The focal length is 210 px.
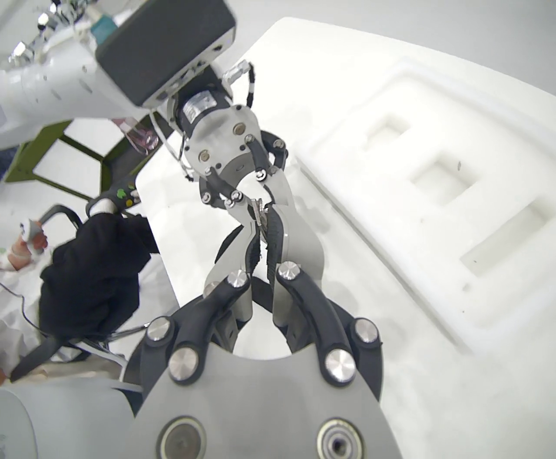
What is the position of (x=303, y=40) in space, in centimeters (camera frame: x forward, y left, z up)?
(42.6, -7.2, 39.1)

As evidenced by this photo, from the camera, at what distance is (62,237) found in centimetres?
178.9

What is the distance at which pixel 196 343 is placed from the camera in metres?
0.062

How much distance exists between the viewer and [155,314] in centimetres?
113.7

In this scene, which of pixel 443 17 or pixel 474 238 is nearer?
pixel 474 238

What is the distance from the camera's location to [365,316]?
0.796 feet

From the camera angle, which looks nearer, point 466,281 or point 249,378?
point 249,378

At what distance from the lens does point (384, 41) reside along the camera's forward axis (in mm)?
331

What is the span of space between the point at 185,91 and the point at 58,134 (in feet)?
2.560

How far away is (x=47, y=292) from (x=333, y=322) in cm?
60.2

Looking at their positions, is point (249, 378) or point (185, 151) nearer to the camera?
point (249, 378)

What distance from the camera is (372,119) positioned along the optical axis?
274mm

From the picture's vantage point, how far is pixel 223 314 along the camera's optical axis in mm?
76

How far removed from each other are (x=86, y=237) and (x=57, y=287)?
168 millimetres

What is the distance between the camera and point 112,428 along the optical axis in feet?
0.991

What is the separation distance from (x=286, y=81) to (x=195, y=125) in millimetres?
322

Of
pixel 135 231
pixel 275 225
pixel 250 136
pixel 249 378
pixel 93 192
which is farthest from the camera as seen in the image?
pixel 93 192

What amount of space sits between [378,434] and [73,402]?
1.513 ft

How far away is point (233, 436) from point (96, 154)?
4.579 feet

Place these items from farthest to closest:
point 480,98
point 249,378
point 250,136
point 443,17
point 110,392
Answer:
1. point 443,17
2. point 110,392
3. point 480,98
4. point 250,136
5. point 249,378

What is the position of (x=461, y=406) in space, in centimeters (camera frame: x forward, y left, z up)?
(17.8, -19.0, -18.4)

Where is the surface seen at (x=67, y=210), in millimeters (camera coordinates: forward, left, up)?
(750, 774, 43)

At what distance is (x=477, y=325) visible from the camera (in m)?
0.166
